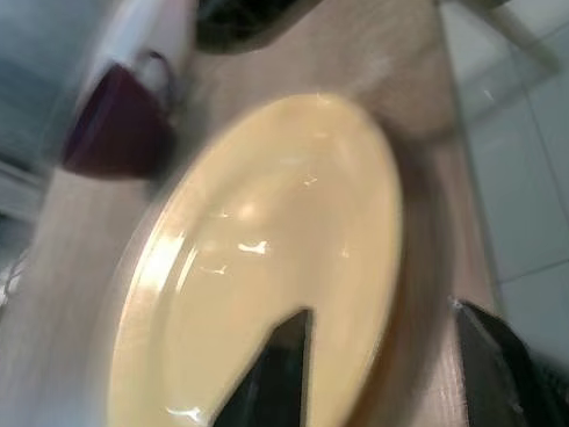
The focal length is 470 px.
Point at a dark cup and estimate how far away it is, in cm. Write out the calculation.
Position in the image: (120, 138)
Edge pixels: (118, 64), (118, 178)
Apparent span = 178 − 64 = 114 px
True span ≈ 8.4 cm
Distance = focal length × true span ÷ apparent span = 470 × 8.4 ÷ 114 = 34.6 cm
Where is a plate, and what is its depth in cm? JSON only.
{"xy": [282, 219], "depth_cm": 22.8}
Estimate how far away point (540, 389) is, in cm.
7.4
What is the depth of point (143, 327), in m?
0.27
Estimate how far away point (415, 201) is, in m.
0.17
